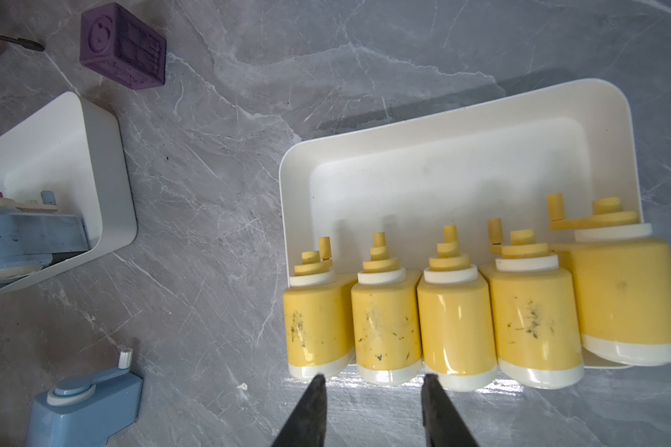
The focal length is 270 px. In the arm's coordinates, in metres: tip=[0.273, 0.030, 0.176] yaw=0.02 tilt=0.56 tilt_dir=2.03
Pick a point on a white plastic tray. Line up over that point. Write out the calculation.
White plastic tray: pixel (470, 164)
Going straight down, the gripper lands at: (410, 322)
Offset right in the image ≈ 0.043 m
Offset up in the image ≈ 0.116 m
Image right, in the arm's axes = (cos(yaw), sin(yaw)) = (cos(0.02), sin(0.02)) = (1.000, 0.020)
Image up, in the arm's axes = (-sin(yaw), cos(yaw)) = (-0.020, 1.000)
Move = offset right × image right + offset up × image up = 0.043 × (1.000, 0.020) + 0.116 × (-0.020, 1.000) = (0.041, 0.117) m
New position = tip + move = (0.273, 0.030) + (0.041, 0.117) = (0.314, 0.147) m
Length of the move = √(0.041² + 0.117²) = 0.124 m
Lined up before moving (within 0.02 m)? 0.124 ≥ 0.02, so no
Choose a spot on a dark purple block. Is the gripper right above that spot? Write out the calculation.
Dark purple block: pixel (122, 47)
Going straight down, the gripper lands at: (410, 322)
Offset right in the image ≈ -0.327 m
Offset up in the image ≈ 0.252 m
Image right, in the arm's axes = (cos(yaw), sin(yaw)) = (cos(0.02), sin(0.02)) = (1.000, 0.020)
Image up, in the arm's axes = (-sin(yaw), cos(yaw)) = (-0.020, 1.000)
Move = offset right × image right + offset up × image up = -0.327 × (1.000, 0.020) + 0.252 × (-0.020, 1.000) = (-0.332, 0.245) m
New position = tip + move = (0.273, 0.030) + (-0.332, 0.245) = (-0.059, 0.275) m
Length of the move = √((-0.332)² + 0.245²) = 0.413 m
Lined up (within 0.02 m)? 0.413 ≥ 0.02, so no
